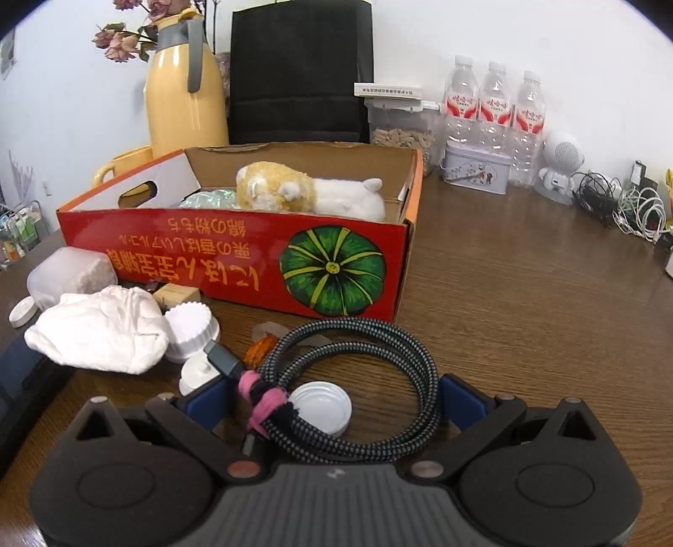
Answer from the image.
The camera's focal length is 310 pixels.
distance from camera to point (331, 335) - 18.4 centimeters.
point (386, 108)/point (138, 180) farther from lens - Point (386, 108).
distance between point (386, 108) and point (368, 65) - 13.3 centimeters.
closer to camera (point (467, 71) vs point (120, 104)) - Point (467, 71).
